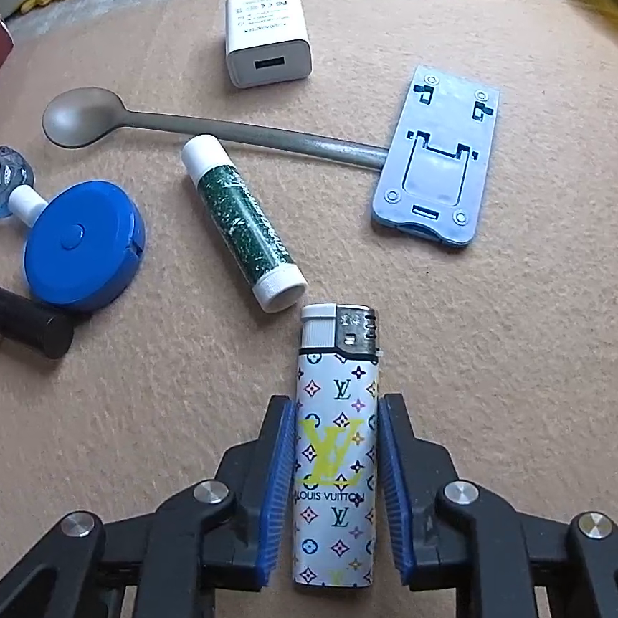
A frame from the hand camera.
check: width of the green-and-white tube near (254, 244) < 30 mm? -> yes
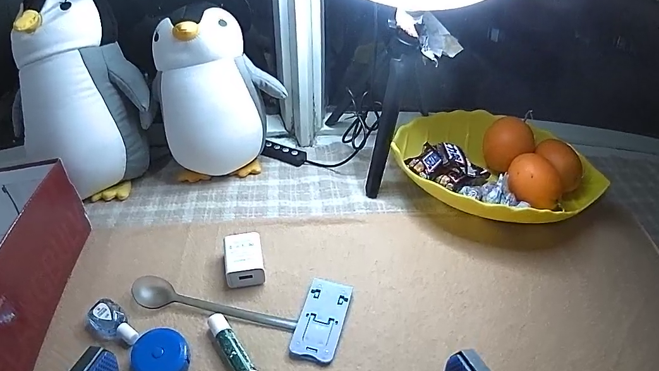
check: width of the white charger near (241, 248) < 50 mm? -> yes
